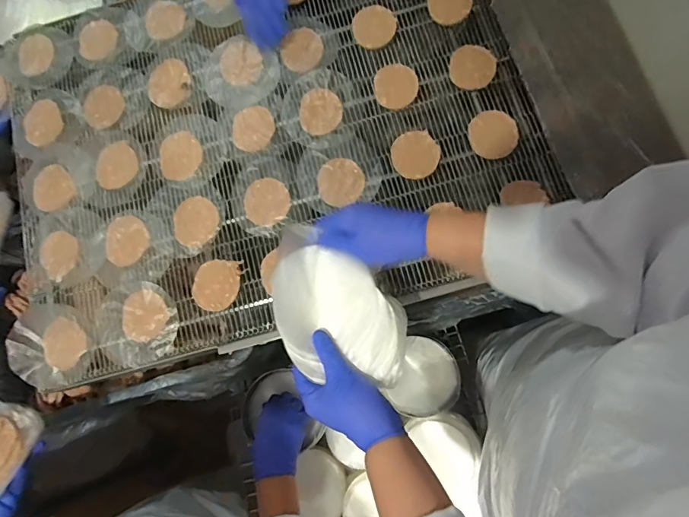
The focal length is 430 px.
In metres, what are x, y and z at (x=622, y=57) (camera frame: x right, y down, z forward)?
(0.259, -0.188, 0.403)

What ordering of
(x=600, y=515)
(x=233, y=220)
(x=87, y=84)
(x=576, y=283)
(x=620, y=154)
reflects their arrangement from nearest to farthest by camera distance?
1. (x=600, y=515)
2. (x=576, y=283)
3. (x=620, y=154)
4. (x=233, y=220)
5. (x=87, y=84)

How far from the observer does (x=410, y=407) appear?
0.729 m

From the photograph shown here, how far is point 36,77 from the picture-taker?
71.1 cm

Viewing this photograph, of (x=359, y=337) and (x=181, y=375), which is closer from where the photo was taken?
(x=359, y=337)

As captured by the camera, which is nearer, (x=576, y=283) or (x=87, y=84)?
(x=576, y=283)

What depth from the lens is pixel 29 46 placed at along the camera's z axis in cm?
72.7

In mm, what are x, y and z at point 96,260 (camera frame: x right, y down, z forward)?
(-363, 3, 632)

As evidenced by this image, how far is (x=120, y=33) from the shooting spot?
71.2 cm

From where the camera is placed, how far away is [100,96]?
0.694 meters

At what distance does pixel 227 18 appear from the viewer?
70.1 centimetres

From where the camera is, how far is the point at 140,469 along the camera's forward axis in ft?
4.295

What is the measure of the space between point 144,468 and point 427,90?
1340 mm

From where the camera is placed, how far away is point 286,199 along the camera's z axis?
0.624m

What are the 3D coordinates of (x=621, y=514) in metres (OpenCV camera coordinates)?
(0.113, 0.105, 0.177)

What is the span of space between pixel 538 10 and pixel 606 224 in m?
0.311

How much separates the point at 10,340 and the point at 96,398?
0.322 m

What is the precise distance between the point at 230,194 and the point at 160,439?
111.1cm

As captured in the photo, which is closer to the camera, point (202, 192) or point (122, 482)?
point (202, 192)

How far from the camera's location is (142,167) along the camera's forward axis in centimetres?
66.2

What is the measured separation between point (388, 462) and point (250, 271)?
12.77 inches

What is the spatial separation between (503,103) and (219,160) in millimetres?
427

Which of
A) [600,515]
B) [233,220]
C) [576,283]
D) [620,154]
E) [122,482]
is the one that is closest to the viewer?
[600,515]
